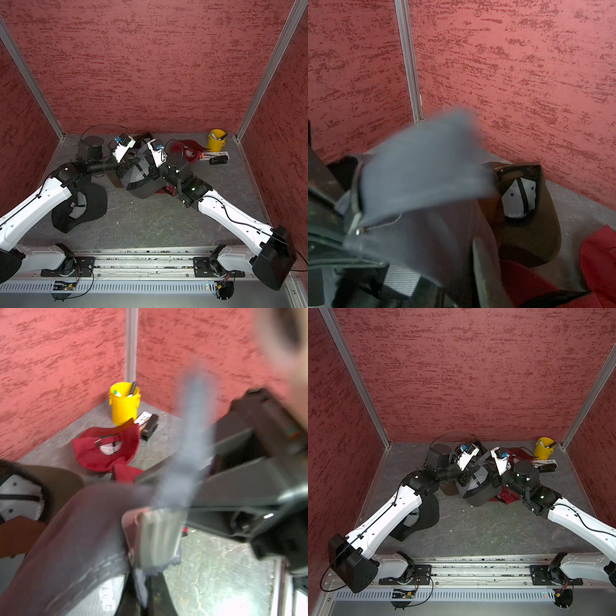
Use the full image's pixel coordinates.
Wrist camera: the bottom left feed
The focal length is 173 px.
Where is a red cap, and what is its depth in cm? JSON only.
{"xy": [84, 457], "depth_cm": 48.6}
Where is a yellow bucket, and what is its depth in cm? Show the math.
Pixel: (124, 406)
Opposite edges: (109, 404), (139, 404)
Apparent size = 139 − 109 = 30 px
Physical size ≈ 10.5 cm
Depth = focal length × physical size ÷ apparent size = 173 × 10.5 ÷ 30 = 60.5 cm
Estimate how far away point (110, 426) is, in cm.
64.5
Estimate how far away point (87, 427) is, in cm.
62.9
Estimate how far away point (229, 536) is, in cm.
12.2
